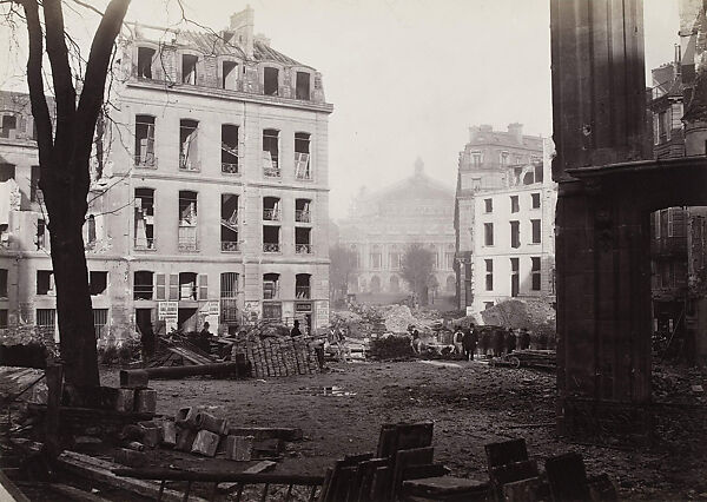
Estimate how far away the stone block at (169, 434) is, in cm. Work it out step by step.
Opposite edges: (168, 420), (170, 445)
Actual size: about 35.9 cm
Size in pixels = sqrt((170 - 168)^2 + (445 - 420)^2) = 25 px
Focal length: about 730 px
Distance from the camera = focal length * actual size / size in pixels = 730 * 35.9 / 25 = 1048.3 cm
